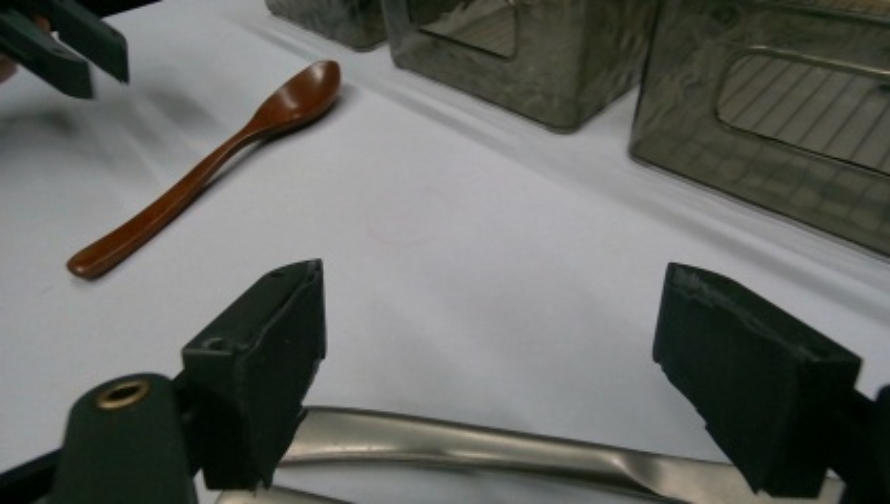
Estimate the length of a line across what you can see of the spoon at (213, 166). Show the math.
Real span ≈ 17.4 cm
Endpoints: (72, 272), (339, 72)
Span in the image = √((339 - 72)² + (272 - 72)²) = 334 px
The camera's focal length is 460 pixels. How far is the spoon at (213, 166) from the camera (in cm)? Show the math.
Distance = focal length · real span / span in the image = 460 · 17.4 / 334 = 24.0 cm
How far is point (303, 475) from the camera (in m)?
0.134
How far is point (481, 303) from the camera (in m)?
0.169
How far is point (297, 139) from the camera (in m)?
0.264
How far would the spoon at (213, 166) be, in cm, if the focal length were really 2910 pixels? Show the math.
Distance = focal length · real span / span in the image = 2910 · 17.4 / 334 = 151.6 cm
